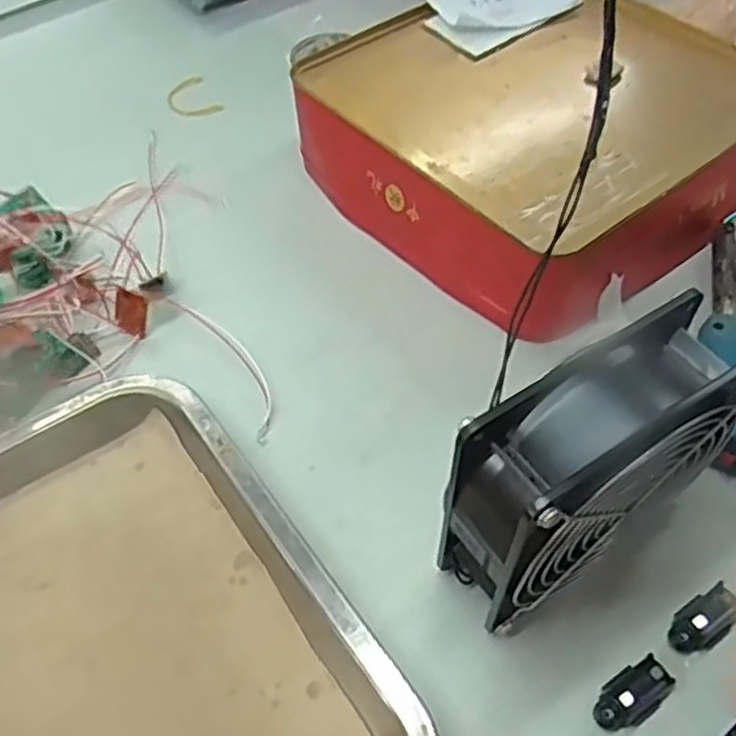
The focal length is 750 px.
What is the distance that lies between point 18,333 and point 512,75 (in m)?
0.334

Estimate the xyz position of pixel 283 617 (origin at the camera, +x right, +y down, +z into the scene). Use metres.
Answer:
(-0.037, 0.111, 0.330)

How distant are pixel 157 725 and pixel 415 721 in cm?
10.7

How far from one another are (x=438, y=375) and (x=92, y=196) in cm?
27.5

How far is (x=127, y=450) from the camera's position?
38.8 cm

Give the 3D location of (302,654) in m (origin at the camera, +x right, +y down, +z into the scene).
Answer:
(-0.028, 0.124, 0.320)

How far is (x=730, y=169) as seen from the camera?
44.6 cm

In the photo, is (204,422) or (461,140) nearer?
(204,422)

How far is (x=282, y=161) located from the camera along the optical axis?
53.0 cm

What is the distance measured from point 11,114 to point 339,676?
496 millimetres

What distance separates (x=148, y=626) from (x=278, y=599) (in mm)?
58

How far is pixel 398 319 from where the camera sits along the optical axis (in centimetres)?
43.8

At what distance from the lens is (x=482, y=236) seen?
404 millimetres

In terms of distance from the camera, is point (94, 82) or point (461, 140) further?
point (94, 82)

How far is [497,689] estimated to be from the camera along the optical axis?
1.034 feet

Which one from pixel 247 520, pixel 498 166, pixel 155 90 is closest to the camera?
pixel 247 520

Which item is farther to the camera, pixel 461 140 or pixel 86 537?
pixel 461 140

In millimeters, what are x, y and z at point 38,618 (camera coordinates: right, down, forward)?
(-147, 111, 333)

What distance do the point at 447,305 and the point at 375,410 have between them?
0.085m

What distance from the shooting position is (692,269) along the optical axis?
451mm

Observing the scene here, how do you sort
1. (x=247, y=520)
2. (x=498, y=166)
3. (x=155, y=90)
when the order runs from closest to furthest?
(x=247, y=520) → (x=498, y=166) → (x=155, y=90)

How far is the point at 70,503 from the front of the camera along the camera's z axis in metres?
0.372

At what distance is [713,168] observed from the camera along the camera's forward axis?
432 mm
